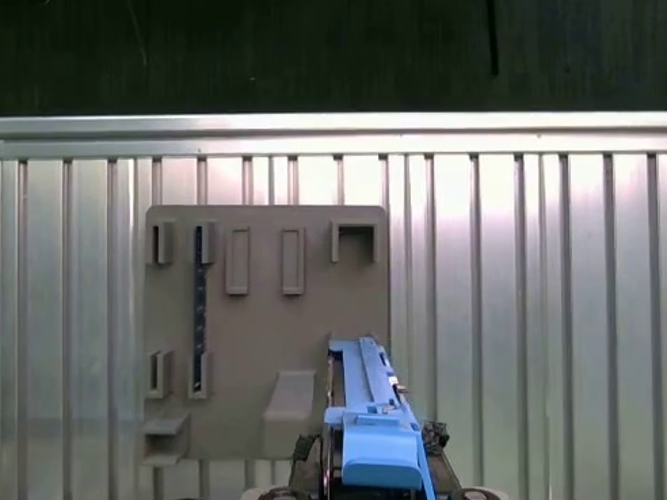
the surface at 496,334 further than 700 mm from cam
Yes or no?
no
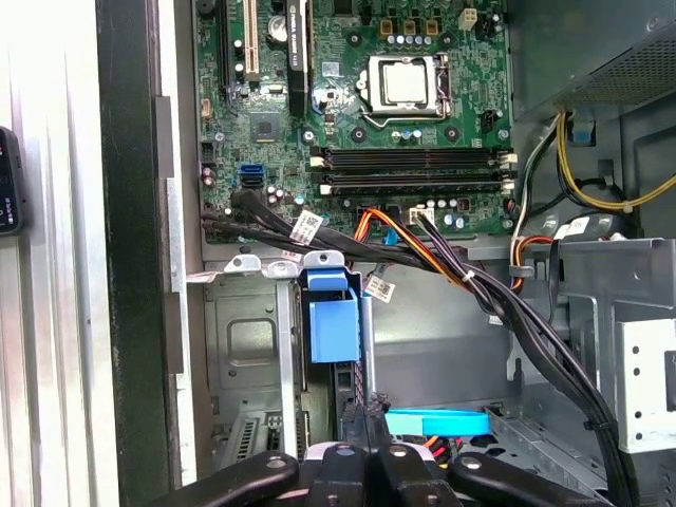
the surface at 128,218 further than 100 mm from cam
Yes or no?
yes
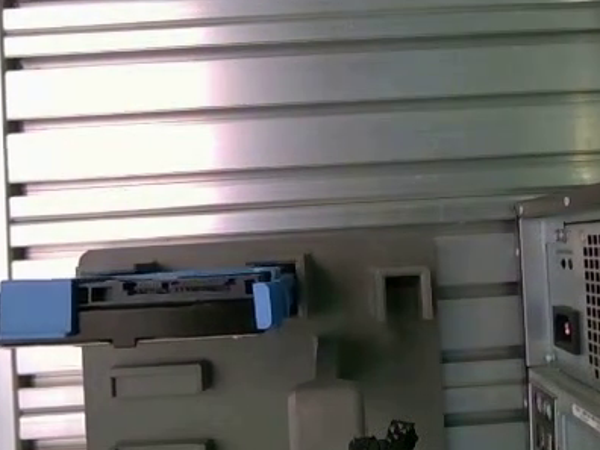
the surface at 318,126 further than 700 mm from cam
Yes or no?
no
